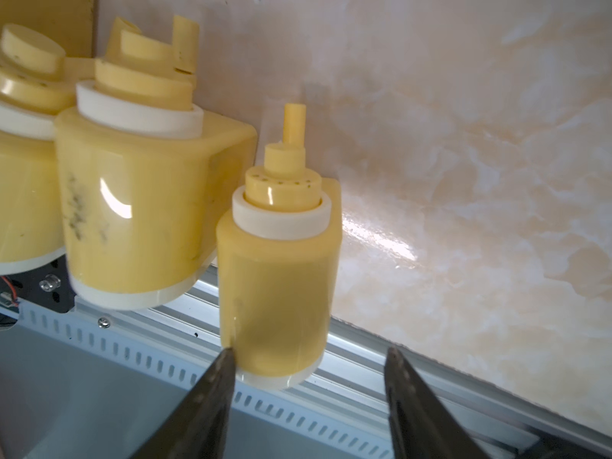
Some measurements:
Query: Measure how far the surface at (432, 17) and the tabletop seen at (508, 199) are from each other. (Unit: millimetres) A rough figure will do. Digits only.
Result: 99
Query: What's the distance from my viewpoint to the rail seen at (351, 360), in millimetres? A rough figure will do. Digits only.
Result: 211
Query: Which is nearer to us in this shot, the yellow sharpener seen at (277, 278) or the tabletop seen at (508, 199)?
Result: yellow sharpener
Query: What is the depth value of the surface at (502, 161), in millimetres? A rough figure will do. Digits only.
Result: 137
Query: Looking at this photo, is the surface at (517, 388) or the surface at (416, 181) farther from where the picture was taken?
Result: surface at (517, 388)
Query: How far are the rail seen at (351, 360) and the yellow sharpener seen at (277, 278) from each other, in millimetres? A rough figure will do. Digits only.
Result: 163
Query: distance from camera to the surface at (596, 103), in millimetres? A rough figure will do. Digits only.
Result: 121
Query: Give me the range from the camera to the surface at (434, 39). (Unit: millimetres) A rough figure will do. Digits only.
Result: 119
